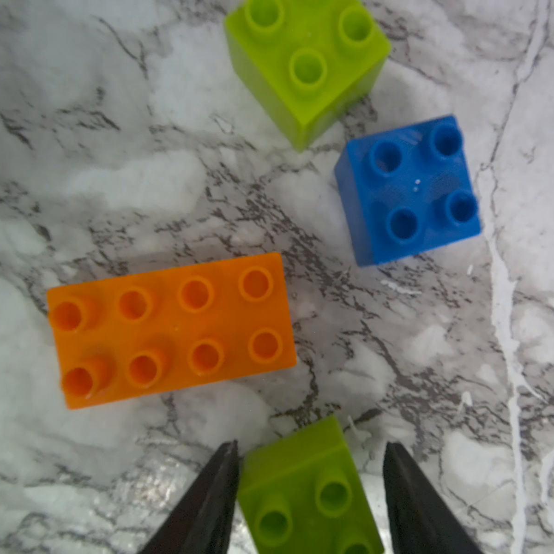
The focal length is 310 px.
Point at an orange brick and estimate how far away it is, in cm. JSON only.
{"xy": [156, 331], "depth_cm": 7.7}
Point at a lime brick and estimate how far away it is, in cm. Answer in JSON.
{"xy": [307, 49], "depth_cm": 7.0}
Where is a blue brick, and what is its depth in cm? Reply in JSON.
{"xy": [400, 171], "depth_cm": 7.4}
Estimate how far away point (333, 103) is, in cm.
7.6
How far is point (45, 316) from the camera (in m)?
0.086
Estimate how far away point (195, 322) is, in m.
0.078
